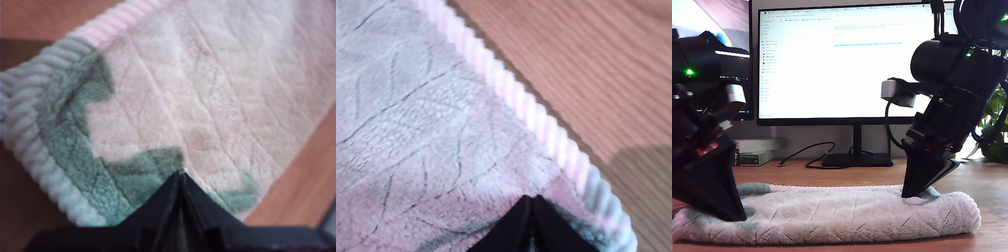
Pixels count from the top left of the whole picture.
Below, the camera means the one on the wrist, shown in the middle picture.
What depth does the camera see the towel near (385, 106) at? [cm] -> Approximately 14.3 centimeters.
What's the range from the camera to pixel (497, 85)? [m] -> Close to 0.139 meters.
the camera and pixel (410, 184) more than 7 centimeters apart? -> Yes.
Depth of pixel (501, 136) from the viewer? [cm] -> Around 13.4 centimeters.
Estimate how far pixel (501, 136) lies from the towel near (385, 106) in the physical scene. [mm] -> Somewhere around 51 millimeters.
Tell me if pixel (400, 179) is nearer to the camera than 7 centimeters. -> No.
